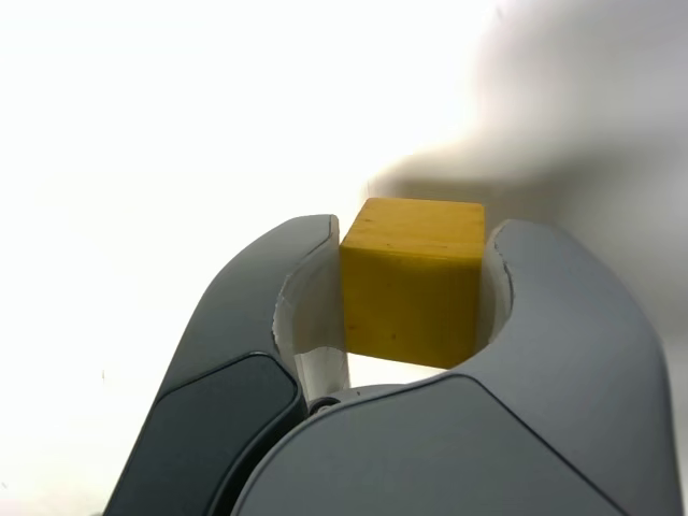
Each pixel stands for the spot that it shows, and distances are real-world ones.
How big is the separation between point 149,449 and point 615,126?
177 mm

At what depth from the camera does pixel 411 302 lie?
0.116 metres

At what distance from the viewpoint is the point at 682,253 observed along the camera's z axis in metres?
0.169

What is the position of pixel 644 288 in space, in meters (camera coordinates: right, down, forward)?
(0.131, 0.013, 0.179)

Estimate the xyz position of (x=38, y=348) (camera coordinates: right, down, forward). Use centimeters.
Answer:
(-21.9, 6.5, 30.0)

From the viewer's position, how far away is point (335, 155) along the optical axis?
0.600 feet

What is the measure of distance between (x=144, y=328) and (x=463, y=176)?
213 millimetres

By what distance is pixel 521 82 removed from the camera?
0.154 meters

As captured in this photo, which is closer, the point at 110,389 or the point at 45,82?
the point at 45,82

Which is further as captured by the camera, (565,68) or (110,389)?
(110,389)

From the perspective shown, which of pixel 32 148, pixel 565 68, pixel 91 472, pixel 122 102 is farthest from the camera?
pixel 91 472

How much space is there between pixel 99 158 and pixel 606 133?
228mm

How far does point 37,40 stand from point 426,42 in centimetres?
17.4

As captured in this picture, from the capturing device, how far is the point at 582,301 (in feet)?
0.242

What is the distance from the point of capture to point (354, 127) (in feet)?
0.575

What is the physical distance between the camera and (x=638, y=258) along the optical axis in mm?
174

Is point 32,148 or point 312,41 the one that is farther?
point 32,148

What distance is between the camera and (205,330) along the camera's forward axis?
8.1 cm

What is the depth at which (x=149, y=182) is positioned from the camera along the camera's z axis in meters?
0.211

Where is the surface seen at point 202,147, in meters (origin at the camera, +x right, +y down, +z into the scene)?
(-0.064, -0.052, 0.195)

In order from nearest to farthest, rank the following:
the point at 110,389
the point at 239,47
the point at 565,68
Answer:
1. the point at 565,68
2. the point at 239,47
3. the point at 110,389

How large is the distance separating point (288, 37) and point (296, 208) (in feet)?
0.239
